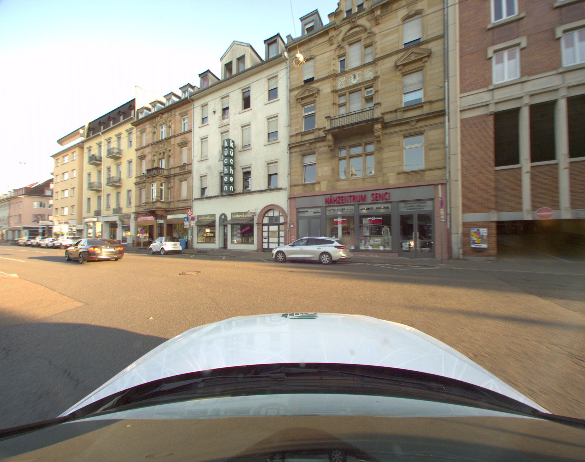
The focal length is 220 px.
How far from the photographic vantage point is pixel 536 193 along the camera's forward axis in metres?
11.1

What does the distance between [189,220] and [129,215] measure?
1239 cm

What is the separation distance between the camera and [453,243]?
1255 cm

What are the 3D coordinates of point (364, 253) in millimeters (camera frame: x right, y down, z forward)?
(4607, 1582, 14770)

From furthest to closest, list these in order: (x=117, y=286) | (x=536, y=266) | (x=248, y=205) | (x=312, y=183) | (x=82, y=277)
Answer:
(x=248, y=205)
(x=312, y=183)
(x=536, y=266)
(x=82, y=277)
(x=117, y=286)

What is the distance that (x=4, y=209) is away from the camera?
59706 millimetres

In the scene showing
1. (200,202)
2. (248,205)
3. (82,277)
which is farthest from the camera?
(200,202)

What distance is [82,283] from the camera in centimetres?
720

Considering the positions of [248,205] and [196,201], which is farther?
[196,201]

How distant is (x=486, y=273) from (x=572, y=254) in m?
8.46

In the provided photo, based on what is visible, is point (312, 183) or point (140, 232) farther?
point (140, 232)

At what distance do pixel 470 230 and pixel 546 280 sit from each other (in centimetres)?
560

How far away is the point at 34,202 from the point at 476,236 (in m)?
83.3

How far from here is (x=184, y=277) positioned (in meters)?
7.90

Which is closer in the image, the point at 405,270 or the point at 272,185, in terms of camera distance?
the point at 405,270

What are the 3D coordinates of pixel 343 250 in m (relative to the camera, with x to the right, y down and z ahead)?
(2.41, 1.08, 11.36)

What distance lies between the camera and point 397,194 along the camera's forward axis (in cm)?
1390

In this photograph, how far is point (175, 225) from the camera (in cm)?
2618

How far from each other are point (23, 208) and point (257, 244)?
69.3 m

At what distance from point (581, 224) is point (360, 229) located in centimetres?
1494

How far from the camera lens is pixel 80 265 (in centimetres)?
1190

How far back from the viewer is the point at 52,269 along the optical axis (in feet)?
35.0

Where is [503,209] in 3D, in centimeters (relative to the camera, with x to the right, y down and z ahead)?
(1109, -109, 1173)
